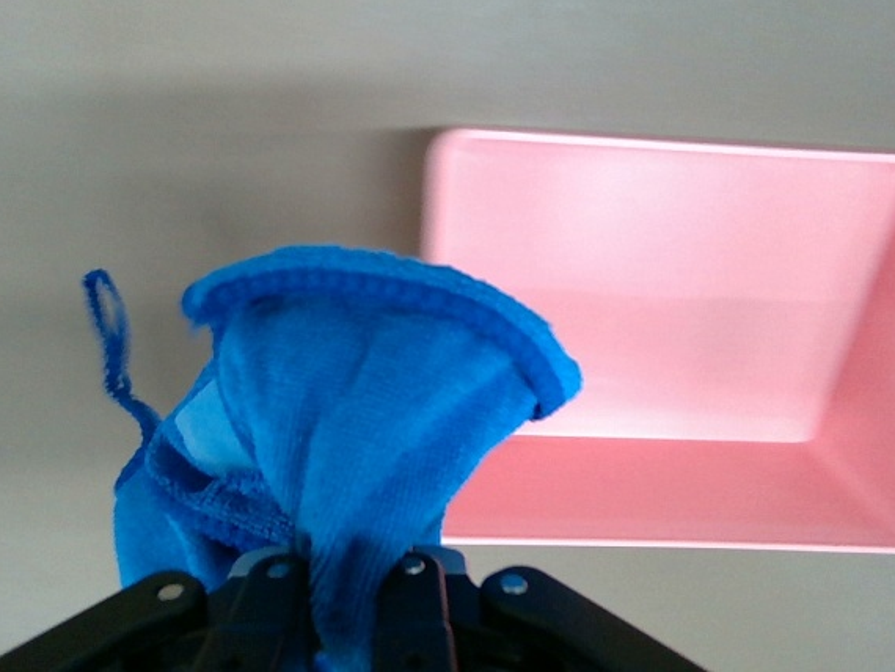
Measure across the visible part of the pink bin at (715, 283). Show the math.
Physical size ≈ 24.8 cm
Edges: (657, 543), (666, 141)
Size in the image = √((666 − 657)² + (543 − 141)²) = 402 px
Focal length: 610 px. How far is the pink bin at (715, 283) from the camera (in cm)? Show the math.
Distance from the camera = focal length × physical size ÷ size in the image = 610 × 24.8 ÷ 402 = 37.6 cm
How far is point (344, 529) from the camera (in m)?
0.130
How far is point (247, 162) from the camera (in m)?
0.371
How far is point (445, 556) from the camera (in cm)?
12.7
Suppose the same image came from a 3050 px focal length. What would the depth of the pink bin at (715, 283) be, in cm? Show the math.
Distance from the camera = focal length × physical size ÷ size in the image = 3050 × 24.8 ÷ 402 = 188.2 cm
